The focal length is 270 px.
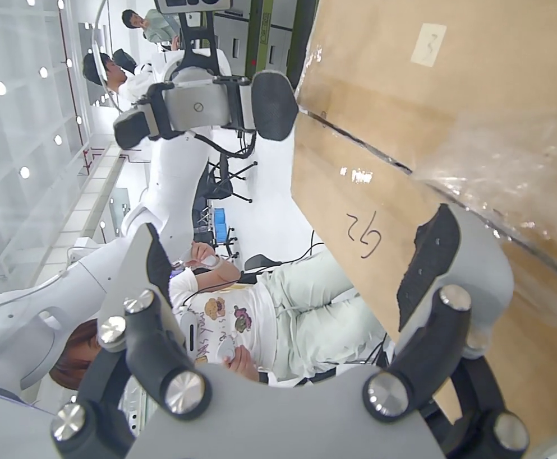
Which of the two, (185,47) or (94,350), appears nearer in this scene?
(185,47)

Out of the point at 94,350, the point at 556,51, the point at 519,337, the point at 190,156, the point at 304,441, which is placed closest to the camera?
the point at 304,441

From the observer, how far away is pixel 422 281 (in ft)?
0.270

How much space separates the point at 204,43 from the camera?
28.5 centimetres

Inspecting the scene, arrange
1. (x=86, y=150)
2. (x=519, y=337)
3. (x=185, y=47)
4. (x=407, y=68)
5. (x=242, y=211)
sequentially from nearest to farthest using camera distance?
(x=519, y=337)
(x=407, y=68)
(x=185, y=47)
(x=242, y=211)
(x=86, y=150)

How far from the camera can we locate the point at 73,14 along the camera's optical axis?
511.7 cm

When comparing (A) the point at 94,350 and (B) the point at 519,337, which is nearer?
(B) the point at 519,337

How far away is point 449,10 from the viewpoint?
0.378 feet

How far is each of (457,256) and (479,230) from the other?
0.049 ft

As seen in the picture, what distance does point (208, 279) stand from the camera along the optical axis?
3.312 ft

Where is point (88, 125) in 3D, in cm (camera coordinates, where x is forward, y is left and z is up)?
(596.2, 429.4, 233.3)

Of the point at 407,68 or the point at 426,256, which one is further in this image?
the point at 407,68

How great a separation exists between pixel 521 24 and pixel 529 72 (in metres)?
0.021

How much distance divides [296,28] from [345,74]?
1779 millimetres

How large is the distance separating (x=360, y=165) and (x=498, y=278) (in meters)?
0.149

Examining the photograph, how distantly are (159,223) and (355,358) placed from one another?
70.2 centimetres

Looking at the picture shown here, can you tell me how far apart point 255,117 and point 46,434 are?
397 millimetres

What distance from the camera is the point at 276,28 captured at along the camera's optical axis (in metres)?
1.566

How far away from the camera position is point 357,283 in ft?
0.753

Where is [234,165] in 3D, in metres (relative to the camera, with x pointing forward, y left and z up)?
(3.769, 0.649, 0.894)

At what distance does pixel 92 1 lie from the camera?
5028mm

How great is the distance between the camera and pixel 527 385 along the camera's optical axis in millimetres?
105

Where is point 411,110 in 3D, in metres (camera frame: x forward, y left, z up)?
(0.149, -0.079, 0.071)
